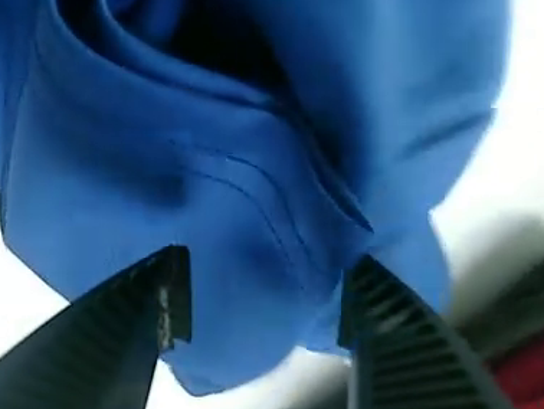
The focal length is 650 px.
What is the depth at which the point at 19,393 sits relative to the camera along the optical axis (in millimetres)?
90

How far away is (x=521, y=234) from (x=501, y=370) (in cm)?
4.3

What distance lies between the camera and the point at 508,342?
20.5 centimetres

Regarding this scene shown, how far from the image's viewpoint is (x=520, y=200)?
20.9 cm

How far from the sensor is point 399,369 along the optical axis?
0.10m

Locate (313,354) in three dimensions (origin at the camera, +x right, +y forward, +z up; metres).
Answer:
(0.013, 0.214, -0.049)

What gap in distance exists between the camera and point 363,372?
0.10m

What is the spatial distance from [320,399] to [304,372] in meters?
0.01

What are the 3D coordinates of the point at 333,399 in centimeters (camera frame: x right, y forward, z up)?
(2.0, 22.2, -6.5)

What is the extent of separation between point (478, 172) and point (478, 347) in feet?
0.18

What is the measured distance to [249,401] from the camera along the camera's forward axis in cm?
21.6

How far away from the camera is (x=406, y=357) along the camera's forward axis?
102 millimetres

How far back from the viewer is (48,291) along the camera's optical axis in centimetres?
18.7

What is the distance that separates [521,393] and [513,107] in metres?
0.08

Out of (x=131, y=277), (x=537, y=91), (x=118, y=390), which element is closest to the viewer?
(x=118, y=390)

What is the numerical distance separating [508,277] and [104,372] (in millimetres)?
159

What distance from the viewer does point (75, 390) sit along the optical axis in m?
0.09

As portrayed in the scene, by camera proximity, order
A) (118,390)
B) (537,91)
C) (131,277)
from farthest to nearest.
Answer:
(537,91)
(131,277)
(118,390)

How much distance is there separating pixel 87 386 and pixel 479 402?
0.180 ft

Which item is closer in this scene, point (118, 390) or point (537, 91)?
point (118, 390)

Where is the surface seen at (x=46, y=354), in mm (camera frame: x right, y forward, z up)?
(-34, 98, -23)
